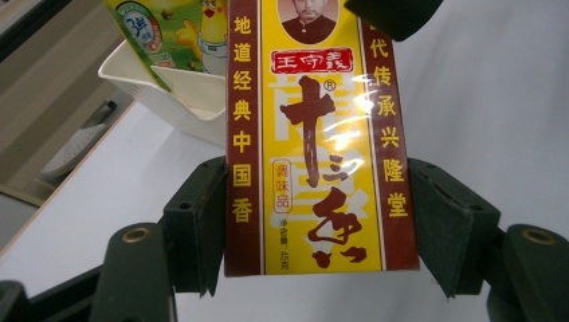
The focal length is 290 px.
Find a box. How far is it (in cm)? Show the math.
Position in the image: (321, 209)
Opposite edges: (228, 138), (403, 138)
Apparent size = 403 - 228 = 175 px
True size ≈ 5.1 cm
Depth = focal length · true size / apparent size = 290 · 5.1 / 175 = 8.5 cm
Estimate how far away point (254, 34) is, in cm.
9.2
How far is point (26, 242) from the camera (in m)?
0.331
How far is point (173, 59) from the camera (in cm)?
26.3
